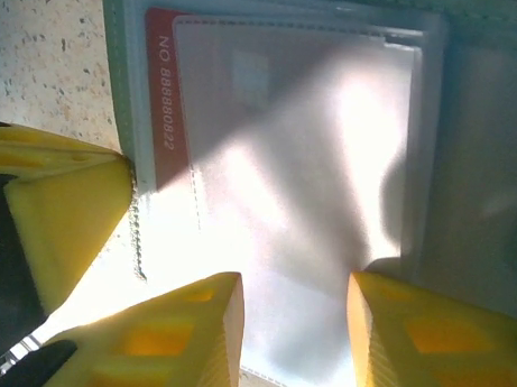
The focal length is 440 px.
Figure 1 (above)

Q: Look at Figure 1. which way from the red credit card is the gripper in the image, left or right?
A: right
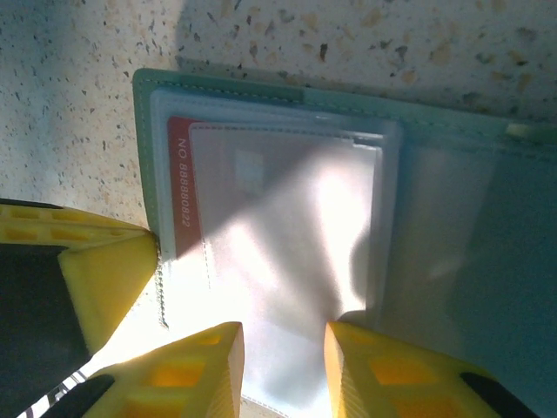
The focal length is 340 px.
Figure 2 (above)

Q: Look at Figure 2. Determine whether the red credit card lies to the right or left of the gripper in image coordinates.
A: left
